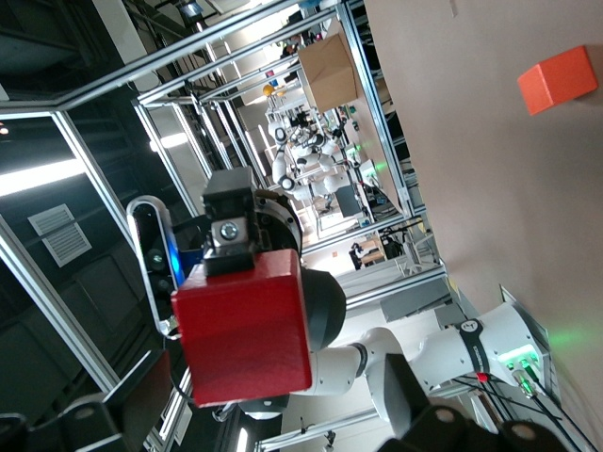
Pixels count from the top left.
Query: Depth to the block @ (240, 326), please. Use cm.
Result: 15.9
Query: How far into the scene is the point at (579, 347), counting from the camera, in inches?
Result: 25.1
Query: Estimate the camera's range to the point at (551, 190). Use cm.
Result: 54.4
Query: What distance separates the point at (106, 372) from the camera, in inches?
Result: 43.8
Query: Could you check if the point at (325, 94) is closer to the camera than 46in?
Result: no
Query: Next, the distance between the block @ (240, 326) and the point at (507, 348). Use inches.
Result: 32.9
